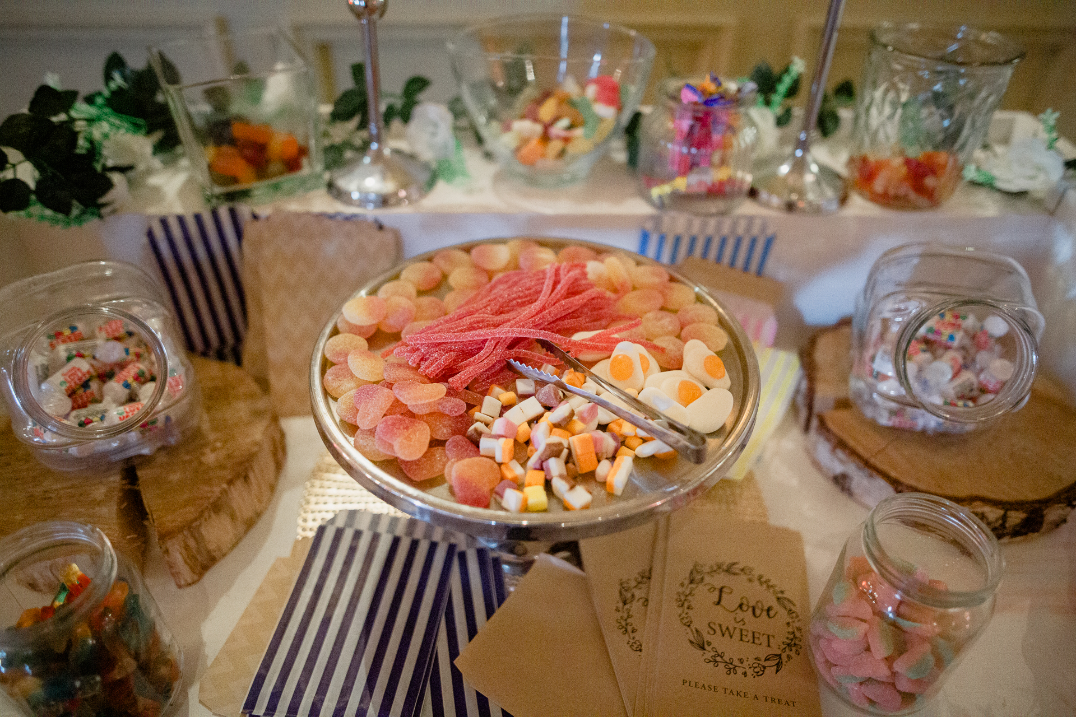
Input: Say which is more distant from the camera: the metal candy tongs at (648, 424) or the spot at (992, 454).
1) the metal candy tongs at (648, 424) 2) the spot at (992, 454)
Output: 2
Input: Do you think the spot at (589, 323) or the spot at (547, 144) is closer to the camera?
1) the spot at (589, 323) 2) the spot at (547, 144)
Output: 1
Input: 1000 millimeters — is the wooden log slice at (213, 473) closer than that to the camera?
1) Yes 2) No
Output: 1
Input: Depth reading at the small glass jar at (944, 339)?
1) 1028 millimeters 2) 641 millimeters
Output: 2
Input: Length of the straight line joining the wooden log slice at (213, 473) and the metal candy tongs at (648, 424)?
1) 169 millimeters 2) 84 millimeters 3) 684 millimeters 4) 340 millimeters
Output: 4
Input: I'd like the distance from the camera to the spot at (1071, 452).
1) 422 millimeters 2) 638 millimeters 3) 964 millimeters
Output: 2
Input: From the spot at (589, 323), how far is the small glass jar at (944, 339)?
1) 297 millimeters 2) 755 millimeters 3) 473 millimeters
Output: 1
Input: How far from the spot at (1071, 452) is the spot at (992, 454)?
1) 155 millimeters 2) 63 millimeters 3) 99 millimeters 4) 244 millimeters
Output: 2
